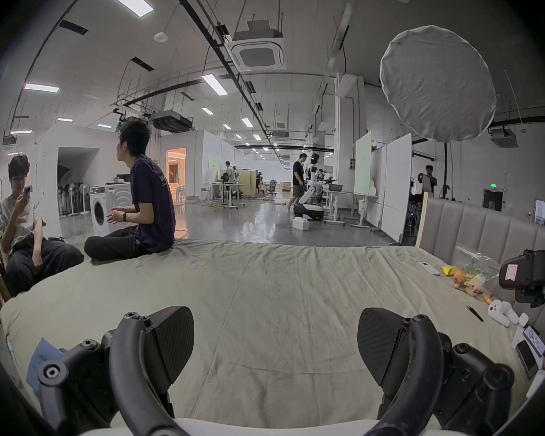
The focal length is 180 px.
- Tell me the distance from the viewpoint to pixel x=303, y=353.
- Pixel x=303, y=353 sits about 30.7 centimeters away.
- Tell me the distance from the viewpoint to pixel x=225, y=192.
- Pixel x=225, y=192 sits about 622.5 centimeters away.
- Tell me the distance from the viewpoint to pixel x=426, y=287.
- Pixel x=426, y=287 sits about 49.8 centimeters away.
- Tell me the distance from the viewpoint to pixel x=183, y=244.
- Pixel x=183, y=244 sits about 93.0 centimeters away.
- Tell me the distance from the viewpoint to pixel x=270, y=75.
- Pixel x=270, y=75 sits about 521.4 centimeters away.
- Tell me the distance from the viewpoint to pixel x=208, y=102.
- Pixel x=208, y=102 sits about 598.3 centimeters away.
